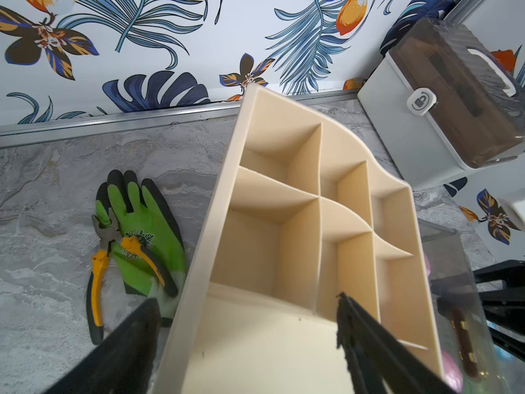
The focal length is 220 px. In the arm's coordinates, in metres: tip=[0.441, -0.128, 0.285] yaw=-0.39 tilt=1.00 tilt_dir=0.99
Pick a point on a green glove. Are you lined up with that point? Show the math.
Green glove: pixel (144, 218)
Where the gripper would land if lowered straight down: (199, 314)
Gap right in the picture: about -0.098 m
Gap up in the picture: about 0.122 m
Picture right, in the arm's axes = (cos(yaw), sin(yaw)) = (cos(-0.39), sin(-0.39)) = (0.925, -0.380)
Picture up, in the arm's axes = (-sin(yaw), cos(yaw)) = (0.380, 0.925)
Move = gap right * picture right + gap up * picture up = -0.098 * (0.925, -0.380) + 0.122 * (0.380, 0.925) = (-0.044, 0.150) m
Target = tip + move = (0.441, -0.128) + (-0.044, 0.150) = (0.397, 0.022) m
Length of the move = sqrt((-0.044)^2 + 0.150^2) = 0.156 m
Lined up (within 0.02 m)? 0.156 >= 0.02, so no
